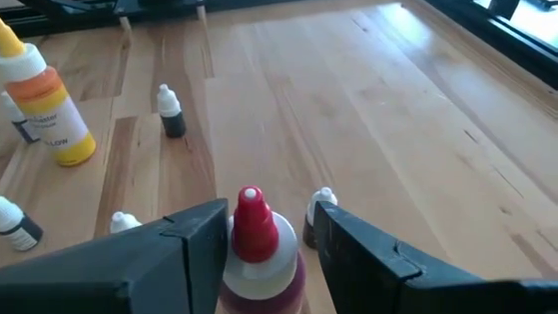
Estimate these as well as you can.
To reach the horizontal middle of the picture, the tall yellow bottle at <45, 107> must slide right.
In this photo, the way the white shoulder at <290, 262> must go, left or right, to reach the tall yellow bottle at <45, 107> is left.
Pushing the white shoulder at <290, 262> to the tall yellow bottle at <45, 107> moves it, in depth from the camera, farther
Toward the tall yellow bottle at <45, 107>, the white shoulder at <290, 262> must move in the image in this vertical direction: up.
